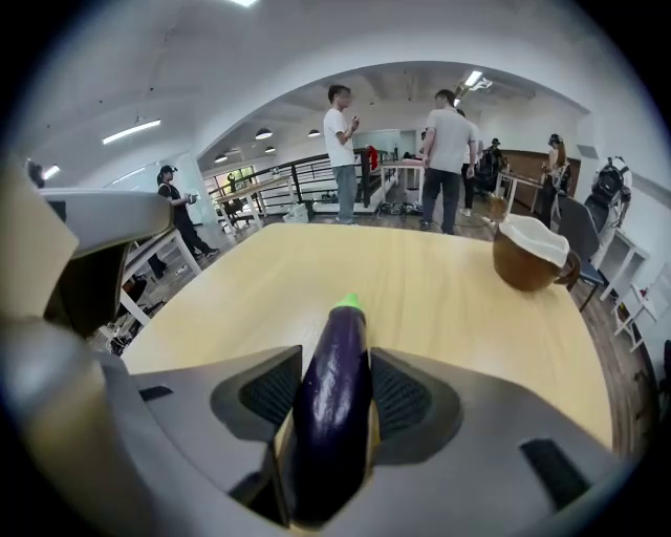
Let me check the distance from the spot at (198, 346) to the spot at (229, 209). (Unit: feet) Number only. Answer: 12.4
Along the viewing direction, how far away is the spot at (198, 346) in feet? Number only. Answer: 0.5
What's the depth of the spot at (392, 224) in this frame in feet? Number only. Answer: 6.5
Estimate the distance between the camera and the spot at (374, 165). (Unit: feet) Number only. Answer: 7.7
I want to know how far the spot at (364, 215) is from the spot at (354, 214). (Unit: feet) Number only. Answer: 0.5
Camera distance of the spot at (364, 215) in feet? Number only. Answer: 7.9
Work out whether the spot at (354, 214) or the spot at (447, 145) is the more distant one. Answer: spot at (354, 214)
